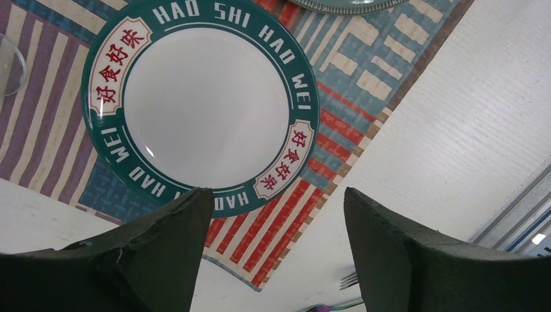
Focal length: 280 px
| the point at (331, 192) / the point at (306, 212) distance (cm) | 3.3 |
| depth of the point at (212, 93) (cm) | 25.2 |
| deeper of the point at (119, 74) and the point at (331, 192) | point at (331, 192) |
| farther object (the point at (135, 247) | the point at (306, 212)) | point at (306, 212) |
